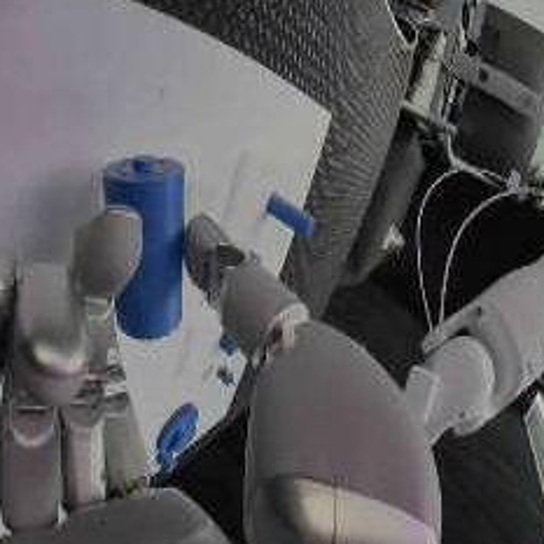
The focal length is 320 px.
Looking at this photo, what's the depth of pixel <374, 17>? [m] 0.359m
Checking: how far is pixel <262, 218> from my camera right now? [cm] 28.4cm
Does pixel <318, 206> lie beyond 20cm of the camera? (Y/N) Y
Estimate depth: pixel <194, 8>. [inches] 5.7in
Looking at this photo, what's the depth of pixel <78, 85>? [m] 0.104m
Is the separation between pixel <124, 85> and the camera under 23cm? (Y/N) Y
